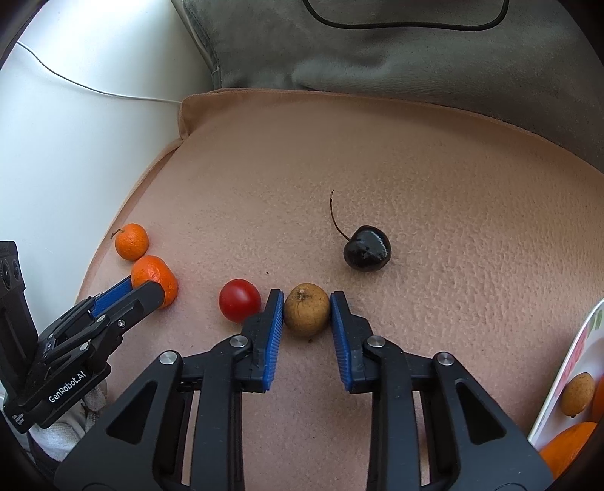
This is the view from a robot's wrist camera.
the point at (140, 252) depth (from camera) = 18.3 centimetres
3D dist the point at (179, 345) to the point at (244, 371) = 9.6 centimetres
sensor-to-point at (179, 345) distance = 13.1 centimetres
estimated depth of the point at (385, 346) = 7.5 centimetres
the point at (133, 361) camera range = 13.1 centimetres
